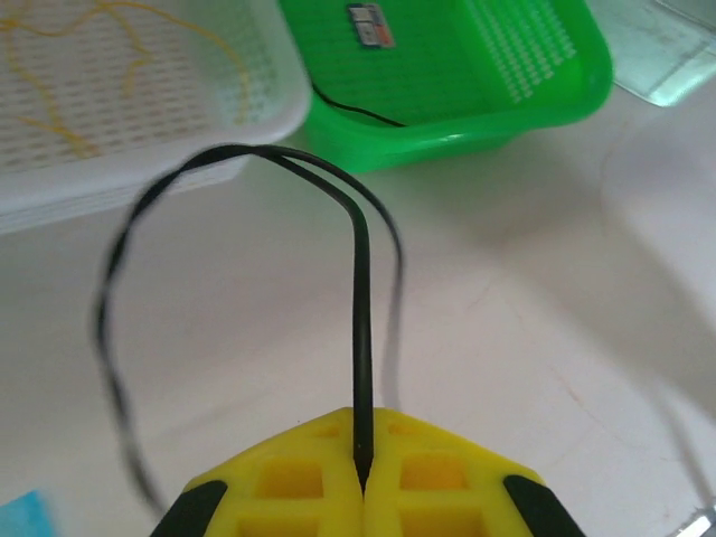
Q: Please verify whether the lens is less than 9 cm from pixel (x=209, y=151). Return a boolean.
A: false
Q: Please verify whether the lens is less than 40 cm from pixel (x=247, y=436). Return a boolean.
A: true
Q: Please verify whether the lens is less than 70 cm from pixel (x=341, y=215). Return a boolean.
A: true
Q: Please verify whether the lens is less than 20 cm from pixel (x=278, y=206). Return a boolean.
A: false
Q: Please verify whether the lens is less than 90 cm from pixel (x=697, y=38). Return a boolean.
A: true
